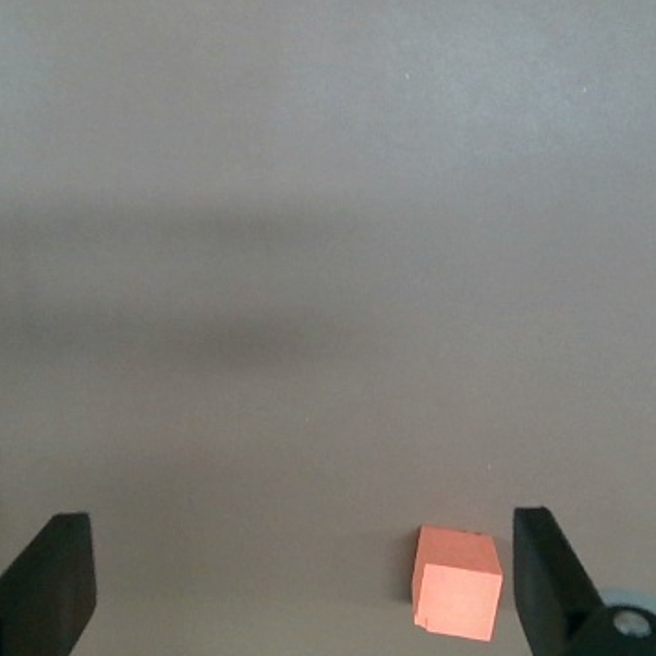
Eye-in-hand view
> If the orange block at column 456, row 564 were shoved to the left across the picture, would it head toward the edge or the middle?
the middle
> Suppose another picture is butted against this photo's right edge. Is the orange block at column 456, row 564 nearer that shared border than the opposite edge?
yes
